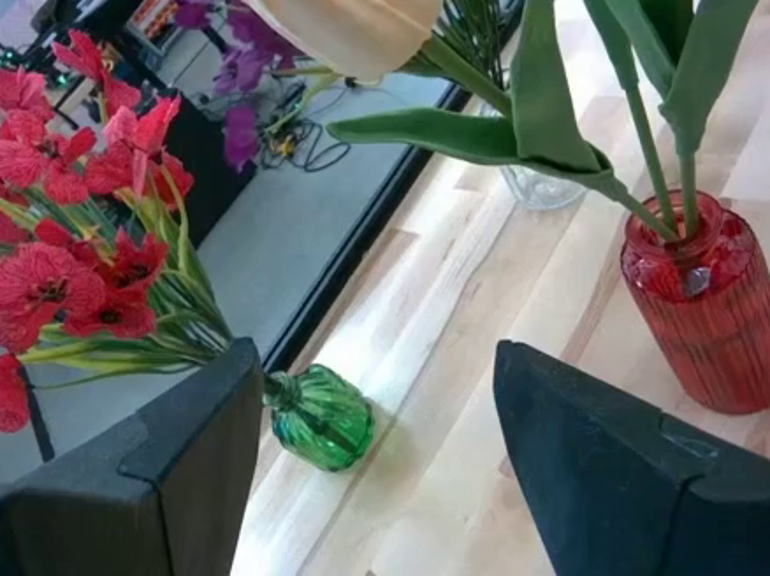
Question: Approach-axis distance from fingertips to the red vase at x=705, y=302, please. Report lengths in cm.
Answer: 11.5 cm.

Question: how far is the red vase at x=705, y=302 off the gripper centerline, left or right? Report lengths in cm.
Answer: Right 14.3 cm.

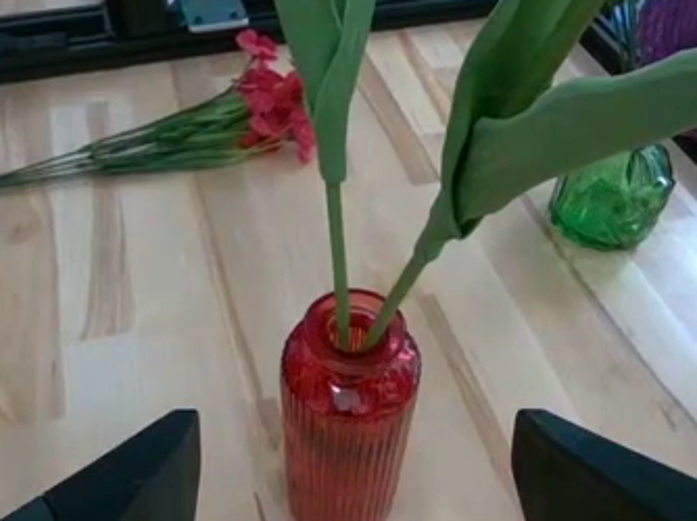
Question: Approach-axis distance from fingertips to the red vase at x=347, y=411, please. Report lengths in cm.
Answer: 11.5 cm.

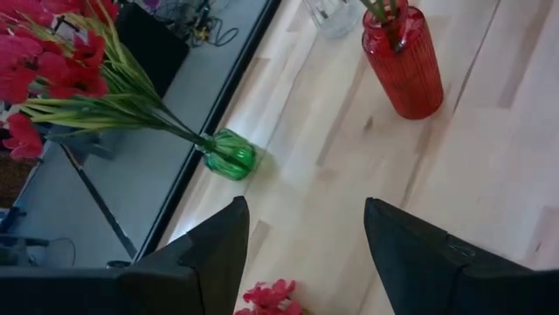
Question: Approach-axis distance from fingertips to the loose red sprig at x=272, y=297, please. Report lengths in cm.
Answer: 13.8 cm.

